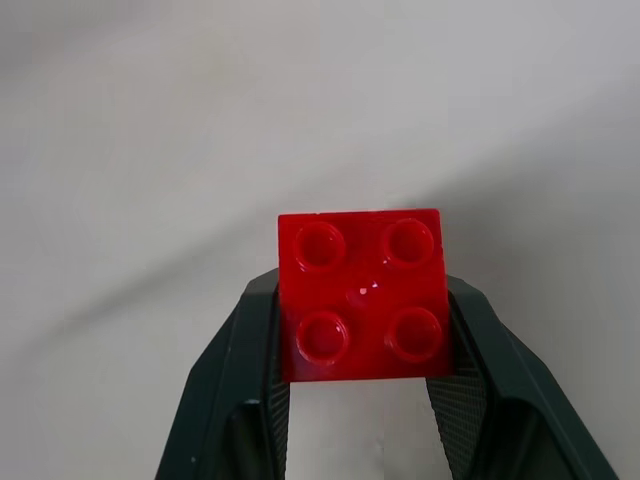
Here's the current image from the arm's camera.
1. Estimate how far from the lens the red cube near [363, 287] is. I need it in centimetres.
7.2
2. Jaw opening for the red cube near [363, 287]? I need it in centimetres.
3.1
